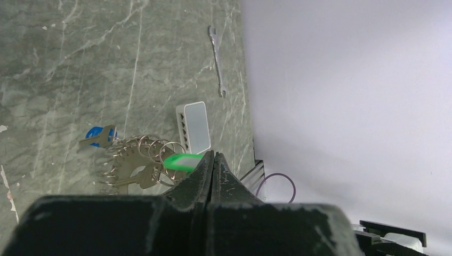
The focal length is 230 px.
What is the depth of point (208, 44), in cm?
54.0
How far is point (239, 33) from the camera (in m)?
0.67
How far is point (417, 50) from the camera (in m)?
0.55
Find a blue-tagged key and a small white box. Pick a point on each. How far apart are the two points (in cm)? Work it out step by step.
Blue-tagged key: at (101, 135), depth ≈ 32.0 cm
Small white box: at (190, 112), depth ≈ 45.3 cm
Difference in the image plane ≈ 11.4 cm
Depth difference = 45.3 − 32.0 = 13.3 cm
Straight-line distance = √(difference in the image plane² + depth difference²) = √(11.4² + 13.3²) = 17.5 cm
